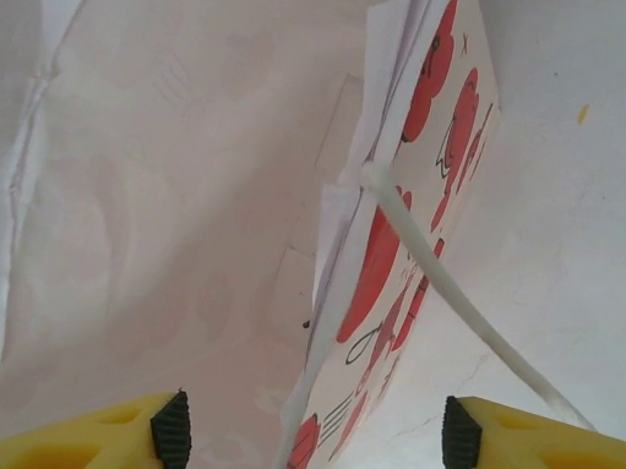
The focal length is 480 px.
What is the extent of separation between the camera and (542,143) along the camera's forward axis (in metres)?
0.296

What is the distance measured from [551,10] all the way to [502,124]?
2.84 inches

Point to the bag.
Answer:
(411, 124)

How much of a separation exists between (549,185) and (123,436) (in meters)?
0.289

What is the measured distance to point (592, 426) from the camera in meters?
0.284

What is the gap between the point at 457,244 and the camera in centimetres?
31.7

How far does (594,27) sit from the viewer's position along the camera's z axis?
0.285 meters

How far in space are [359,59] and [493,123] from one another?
0.335 ft

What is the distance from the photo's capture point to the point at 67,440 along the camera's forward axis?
7.0cm

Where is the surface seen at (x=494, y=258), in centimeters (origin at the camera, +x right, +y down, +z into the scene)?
(11.6, 1.6, 30.8)

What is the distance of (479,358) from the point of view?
312 mm

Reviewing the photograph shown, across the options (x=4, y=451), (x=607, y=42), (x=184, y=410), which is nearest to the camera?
(x=4, y=451)

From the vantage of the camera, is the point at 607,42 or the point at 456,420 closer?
the point at 456,420

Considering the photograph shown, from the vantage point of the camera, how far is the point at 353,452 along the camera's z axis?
347mm

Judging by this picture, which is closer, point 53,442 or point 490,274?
point 53,442

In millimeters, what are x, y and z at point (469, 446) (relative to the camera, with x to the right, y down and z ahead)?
(26, 35, 79)

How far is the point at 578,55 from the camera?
0.945 feet

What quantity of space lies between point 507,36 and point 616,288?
0.168m
